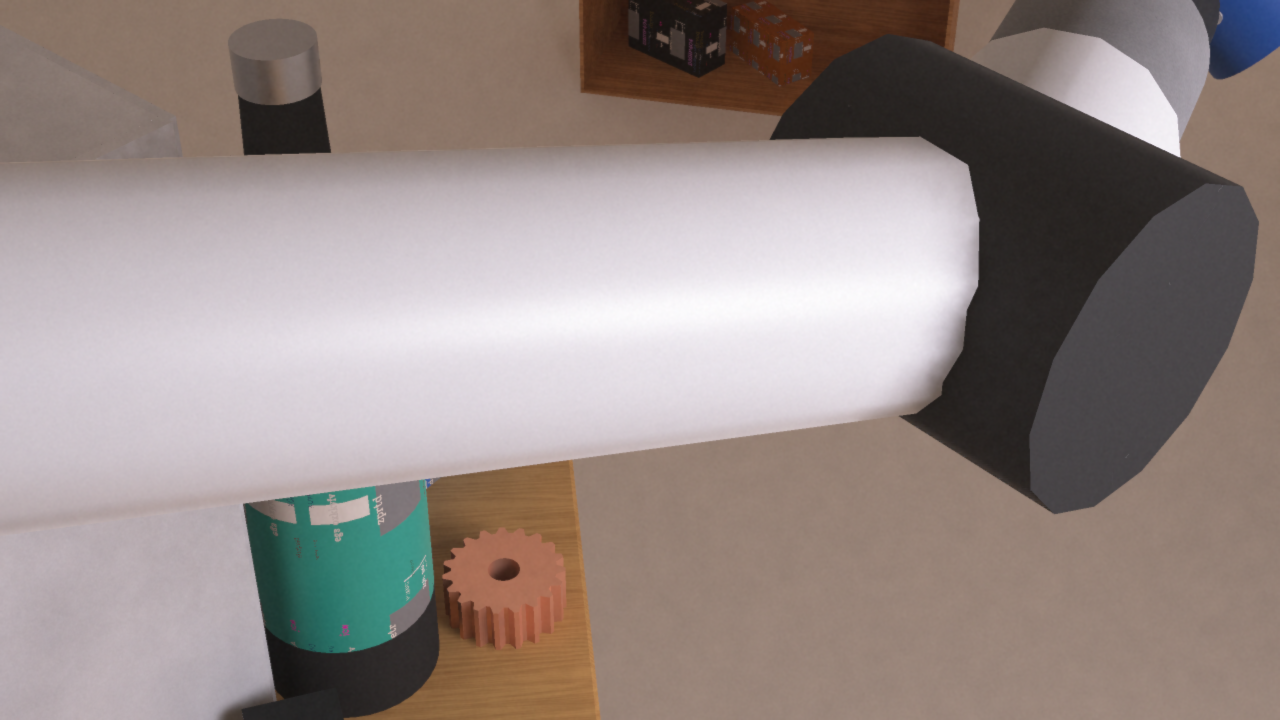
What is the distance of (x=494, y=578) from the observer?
826mm

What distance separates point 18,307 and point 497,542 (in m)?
0.518

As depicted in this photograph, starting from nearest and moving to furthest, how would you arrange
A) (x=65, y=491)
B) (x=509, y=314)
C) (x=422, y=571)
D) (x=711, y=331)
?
1. (x=65, y=491)
2. (x=509, y=314)
3. (x=711, y=331)
4. (x=422, y=571)

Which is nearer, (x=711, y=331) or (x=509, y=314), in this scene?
(x=509, y=314)

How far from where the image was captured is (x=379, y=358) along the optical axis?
0.358 m

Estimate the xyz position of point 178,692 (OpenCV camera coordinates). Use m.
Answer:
(-0.178, 0.128, 0.706)

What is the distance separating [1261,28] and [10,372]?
475 millimetres

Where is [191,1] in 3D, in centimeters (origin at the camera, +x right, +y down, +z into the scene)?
(-75.1, -60.1, 306.6)

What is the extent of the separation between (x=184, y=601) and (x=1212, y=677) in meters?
1.435

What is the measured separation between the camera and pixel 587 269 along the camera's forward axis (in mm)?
383

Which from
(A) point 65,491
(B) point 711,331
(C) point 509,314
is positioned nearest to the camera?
(A) point 65,491

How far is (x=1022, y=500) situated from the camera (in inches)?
82.42

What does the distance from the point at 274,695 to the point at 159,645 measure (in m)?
0.085

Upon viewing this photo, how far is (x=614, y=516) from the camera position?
206.9 cm

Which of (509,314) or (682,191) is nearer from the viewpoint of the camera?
(509,314)

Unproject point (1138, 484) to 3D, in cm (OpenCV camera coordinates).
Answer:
(57.7, 14.4, 211.6)

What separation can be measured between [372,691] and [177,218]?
45.9 centimetres

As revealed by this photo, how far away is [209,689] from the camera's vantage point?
72.0 centimetres

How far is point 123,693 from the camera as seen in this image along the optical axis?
681 millimetres

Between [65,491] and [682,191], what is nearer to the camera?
[65,491]

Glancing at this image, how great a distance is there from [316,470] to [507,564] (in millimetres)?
463

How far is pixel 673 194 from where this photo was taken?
0.402 metres

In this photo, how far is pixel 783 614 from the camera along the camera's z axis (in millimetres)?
1949
